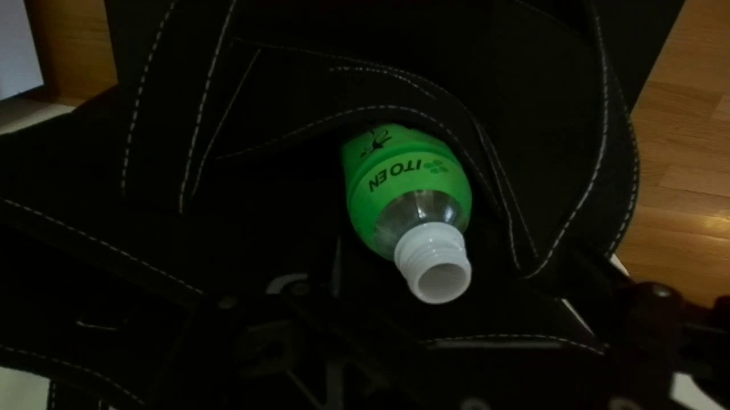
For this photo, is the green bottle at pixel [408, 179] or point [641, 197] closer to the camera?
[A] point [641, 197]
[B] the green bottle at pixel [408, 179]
B
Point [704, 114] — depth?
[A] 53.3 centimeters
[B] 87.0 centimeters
B
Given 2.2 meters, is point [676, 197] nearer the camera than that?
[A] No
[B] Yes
B
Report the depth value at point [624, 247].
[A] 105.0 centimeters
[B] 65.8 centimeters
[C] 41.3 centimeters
A
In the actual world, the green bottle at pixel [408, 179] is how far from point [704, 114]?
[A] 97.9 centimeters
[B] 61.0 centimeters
A
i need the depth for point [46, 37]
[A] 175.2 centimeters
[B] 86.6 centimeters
B
